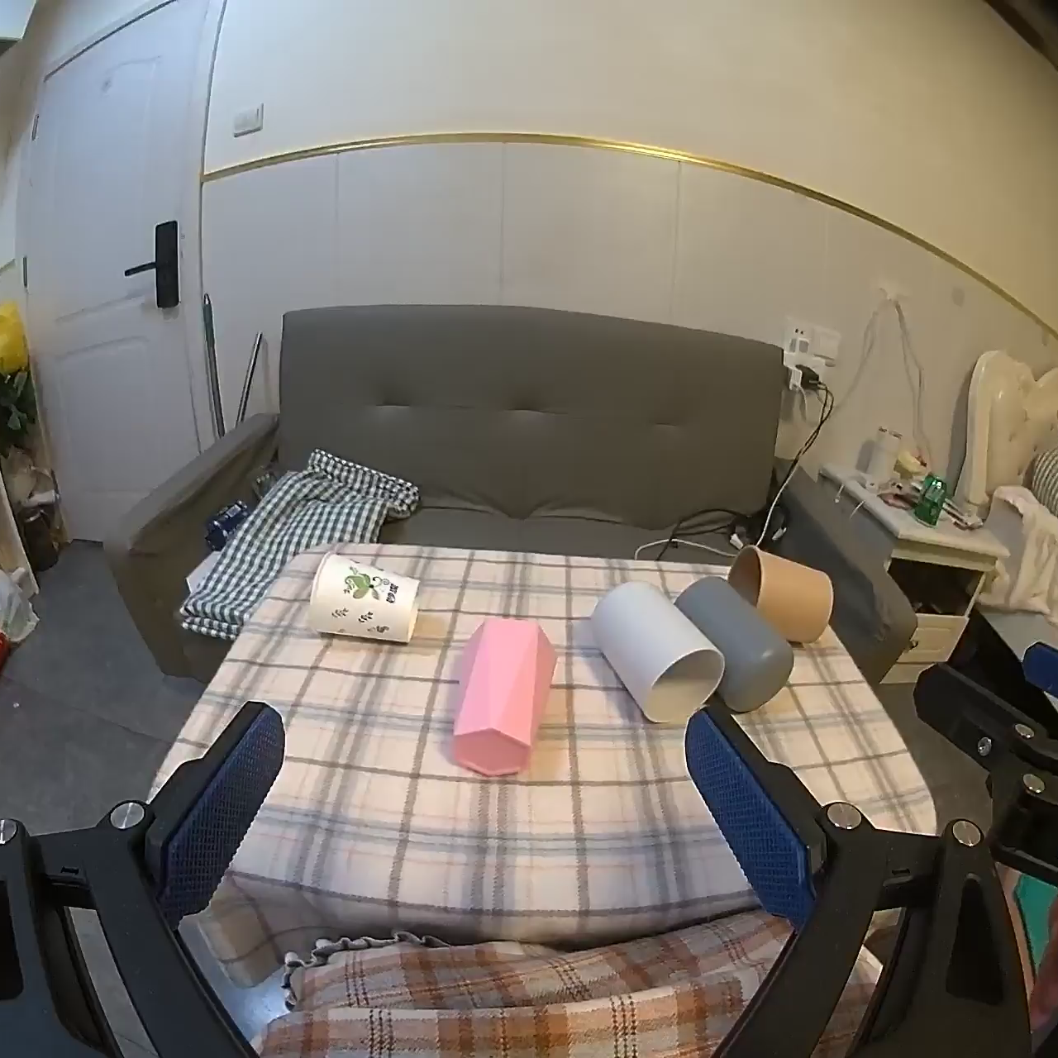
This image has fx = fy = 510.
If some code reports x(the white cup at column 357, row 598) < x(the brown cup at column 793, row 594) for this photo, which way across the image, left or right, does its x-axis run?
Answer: right
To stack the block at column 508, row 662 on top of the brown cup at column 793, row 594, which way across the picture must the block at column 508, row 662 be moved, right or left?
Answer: right
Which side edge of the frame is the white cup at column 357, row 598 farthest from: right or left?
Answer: right
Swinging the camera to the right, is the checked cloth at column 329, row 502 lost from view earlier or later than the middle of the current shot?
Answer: earlier
